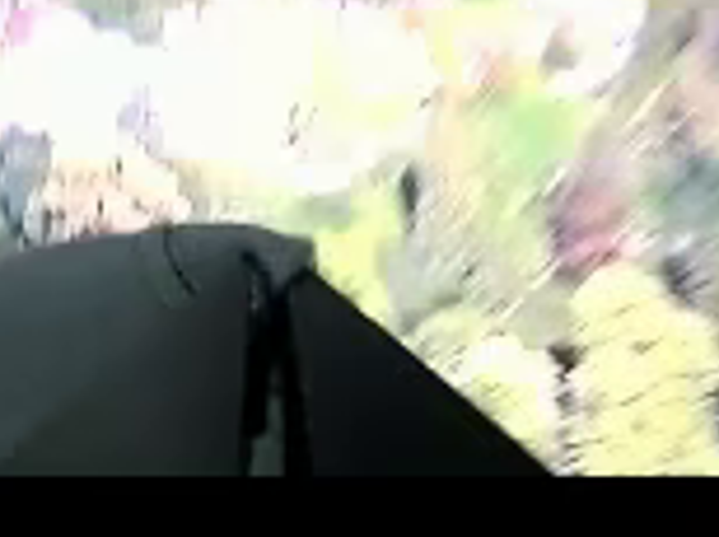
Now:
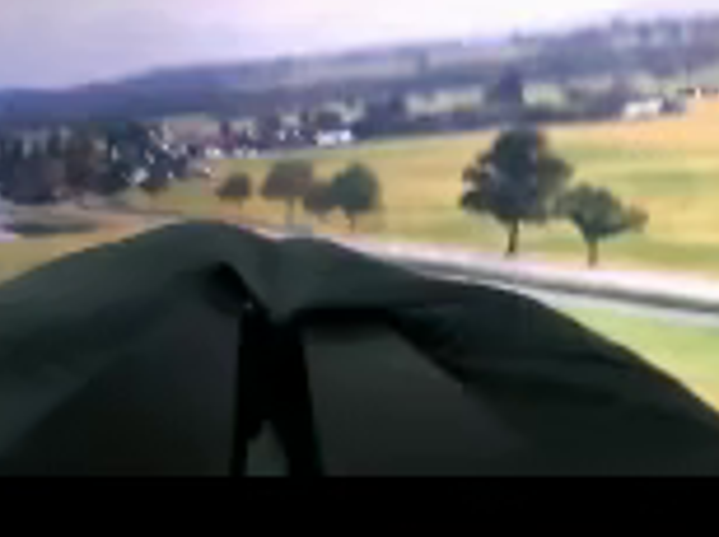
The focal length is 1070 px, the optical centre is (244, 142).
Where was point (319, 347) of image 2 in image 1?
on the gripper
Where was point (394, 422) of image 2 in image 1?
on the gripper
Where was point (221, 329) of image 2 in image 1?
on the gripper
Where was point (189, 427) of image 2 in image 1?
on the gripper
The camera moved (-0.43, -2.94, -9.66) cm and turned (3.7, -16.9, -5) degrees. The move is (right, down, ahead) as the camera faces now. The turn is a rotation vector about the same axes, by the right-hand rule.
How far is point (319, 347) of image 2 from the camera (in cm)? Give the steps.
Same point in image 1: it moves with the camera, so can't triangulate
Depth by eye ≈ 13.0 cm
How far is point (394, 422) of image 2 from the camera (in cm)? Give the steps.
Same point in image 1: it moves with the camera, so can't triangulate
Depth by eye ≈ 10.9 cm
